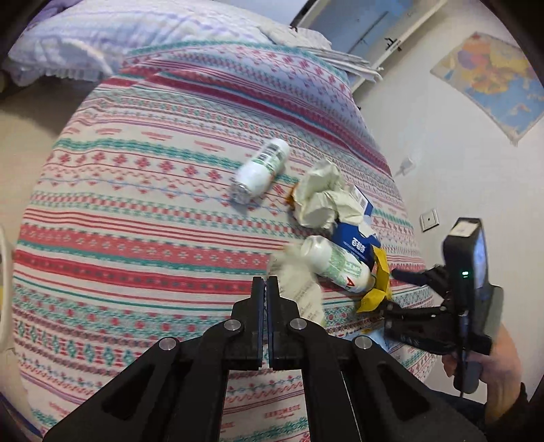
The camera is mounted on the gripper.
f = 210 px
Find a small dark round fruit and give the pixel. small dark round fruit not visible
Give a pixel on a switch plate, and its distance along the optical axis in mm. (429, 219), 707 mm
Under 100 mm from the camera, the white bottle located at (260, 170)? no
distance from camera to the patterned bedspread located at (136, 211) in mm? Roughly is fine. about 169 mm
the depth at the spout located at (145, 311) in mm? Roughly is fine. not found
